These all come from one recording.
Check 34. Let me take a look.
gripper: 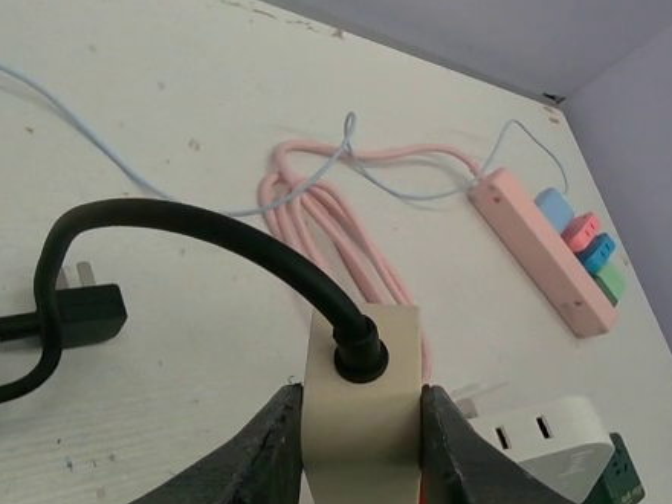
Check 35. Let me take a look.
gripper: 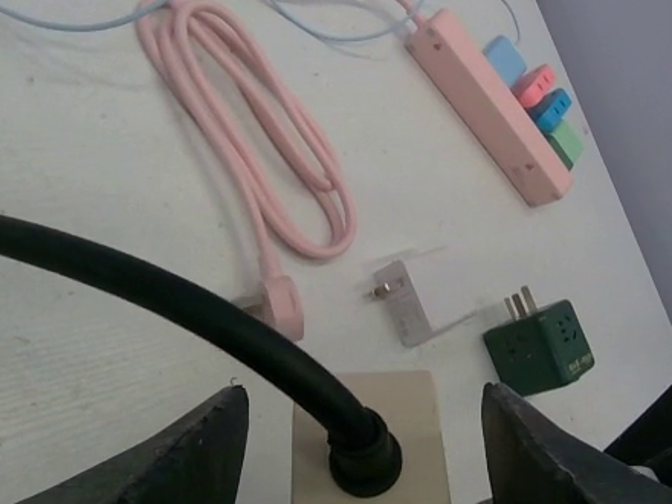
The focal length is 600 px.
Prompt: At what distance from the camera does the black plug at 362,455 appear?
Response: About 0.10 m.

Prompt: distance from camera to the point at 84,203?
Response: About 0.30 m.

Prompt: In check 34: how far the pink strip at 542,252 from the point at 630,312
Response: Approximately 0.23 m.

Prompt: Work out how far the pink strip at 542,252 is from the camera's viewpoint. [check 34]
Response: The depth is 0.57 m.

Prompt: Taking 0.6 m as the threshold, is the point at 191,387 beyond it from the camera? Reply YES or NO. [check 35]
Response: NO

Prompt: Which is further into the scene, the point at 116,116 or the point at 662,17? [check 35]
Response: It's the point at 662,17.

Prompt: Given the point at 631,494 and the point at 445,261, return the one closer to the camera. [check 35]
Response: The point at 631,494 is closer to the camera.

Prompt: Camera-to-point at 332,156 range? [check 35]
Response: The point at 332,156 sits about 0.42 m away.

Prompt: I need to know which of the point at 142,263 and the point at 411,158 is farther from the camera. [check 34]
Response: Looks like the point at 411,158.

